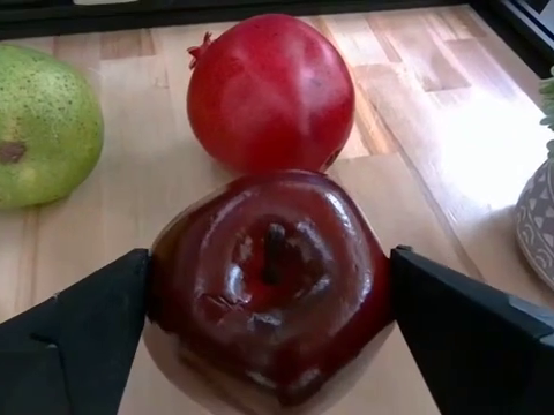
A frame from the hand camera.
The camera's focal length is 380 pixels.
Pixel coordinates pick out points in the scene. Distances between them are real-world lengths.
The straight-line distance between the point at column 500, row 372 and the point at column 275, row 150 is 11.8 centimeters.
From where the picture was taken, the point at column 187, row 216 is about 10.1 centimeters away.
The 3D distance between the point at column 253, row 336 and the point at column 204, row 21 comes to 27.0 centimeters.
The distance from the camera to the point at column 275, row 150 is 16.6 centimeters.
The direct distance between the point at column 261, row 316 and the point at column 58, row 232 works out to 13.9 centimeters.
Depth comparison of the point at column 58, row 232 and the point at column 500, row 372: the farther is the point at column 58, row 232.
